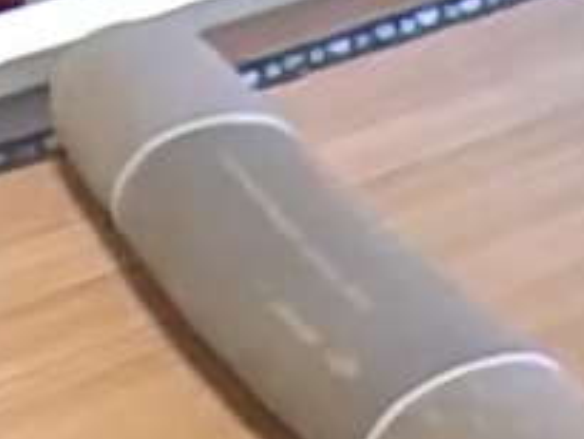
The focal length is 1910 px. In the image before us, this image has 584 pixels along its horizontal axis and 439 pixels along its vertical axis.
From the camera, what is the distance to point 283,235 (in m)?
0.977

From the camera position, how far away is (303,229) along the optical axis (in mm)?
966

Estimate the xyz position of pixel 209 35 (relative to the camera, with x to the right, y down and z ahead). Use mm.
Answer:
(-52, -116, 1212)

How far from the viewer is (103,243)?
1.061 meters

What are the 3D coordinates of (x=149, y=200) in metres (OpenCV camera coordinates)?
(-0.078, -0.010, 1.048)

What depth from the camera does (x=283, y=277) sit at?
967mm

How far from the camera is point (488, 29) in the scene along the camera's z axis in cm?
130.1

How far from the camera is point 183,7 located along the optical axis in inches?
47.24

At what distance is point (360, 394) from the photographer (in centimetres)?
90.7

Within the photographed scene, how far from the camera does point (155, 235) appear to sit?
1.043 meters

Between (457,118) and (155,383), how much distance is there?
31.4 cm

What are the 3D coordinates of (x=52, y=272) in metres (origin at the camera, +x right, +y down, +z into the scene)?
(-0.133, 0.029, 1.057)

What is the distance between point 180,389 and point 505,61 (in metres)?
0.385

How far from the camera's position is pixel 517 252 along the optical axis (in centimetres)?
112.3

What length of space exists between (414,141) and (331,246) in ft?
0.844
